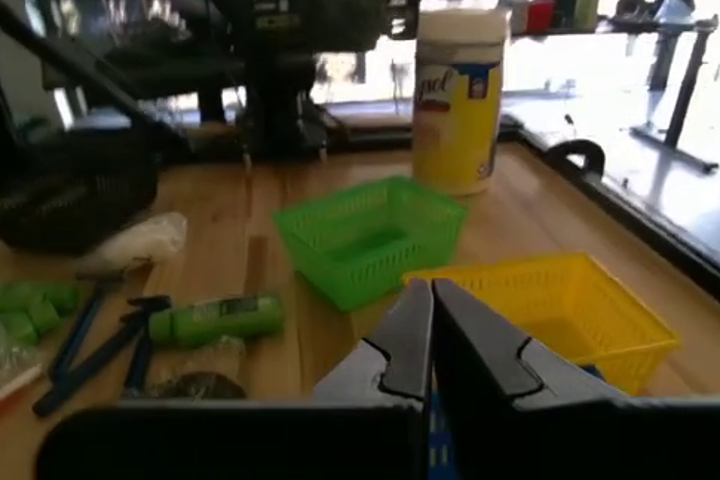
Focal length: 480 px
[request] Looking at this photo, which direction (right or left) should the gripper shift to avoid the green bottle @ (192, 326)?
[reply] right
[request] Would moving the gripper to the right take it away from the green basket @ (376, 232)? True or false?
[reply] true
[request] With the green bottle @ (192, 326) as the reference, is the green basket @ (376, 232) down or up on screen?
[reply] up
